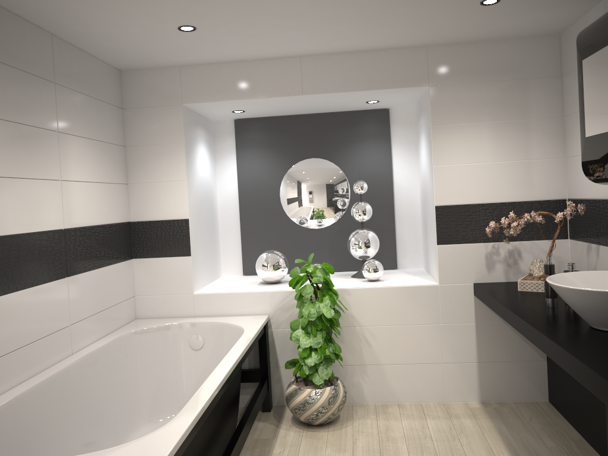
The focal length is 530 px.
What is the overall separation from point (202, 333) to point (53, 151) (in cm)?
158

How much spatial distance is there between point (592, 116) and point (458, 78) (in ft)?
3.96

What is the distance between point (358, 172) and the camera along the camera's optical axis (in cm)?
457

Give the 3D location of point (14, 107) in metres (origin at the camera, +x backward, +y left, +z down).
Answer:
(-2.64, 1.45, -0.52)

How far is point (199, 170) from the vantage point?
421cm

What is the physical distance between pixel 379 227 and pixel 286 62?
1.64m

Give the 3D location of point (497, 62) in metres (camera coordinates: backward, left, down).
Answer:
(-3.64, -1.34, -1.03)

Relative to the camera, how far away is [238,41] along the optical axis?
335 centimetres

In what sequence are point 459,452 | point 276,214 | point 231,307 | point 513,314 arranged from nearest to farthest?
point 513,314 < point 459,452 < point 231,307 < point 276,214

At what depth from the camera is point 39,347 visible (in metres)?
2.74

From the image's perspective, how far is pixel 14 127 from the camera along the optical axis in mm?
2634

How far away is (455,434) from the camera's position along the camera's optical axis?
10.6 ft

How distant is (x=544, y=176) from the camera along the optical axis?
11.9 feet

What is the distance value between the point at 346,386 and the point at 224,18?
8.55 ft

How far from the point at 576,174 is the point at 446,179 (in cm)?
82

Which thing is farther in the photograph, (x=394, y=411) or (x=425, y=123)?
(x=425, y=123)

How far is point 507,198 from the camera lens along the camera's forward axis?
12.0 ft

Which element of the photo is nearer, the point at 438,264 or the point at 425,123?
the point at 438,264

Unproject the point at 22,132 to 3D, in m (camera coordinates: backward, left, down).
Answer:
(-2.70, 1.44, -0.40)

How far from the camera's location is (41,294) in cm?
278

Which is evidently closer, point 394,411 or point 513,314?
point 513,314

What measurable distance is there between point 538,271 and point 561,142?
0.93 meters

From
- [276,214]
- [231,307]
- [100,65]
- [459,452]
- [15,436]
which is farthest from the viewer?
[276,214]
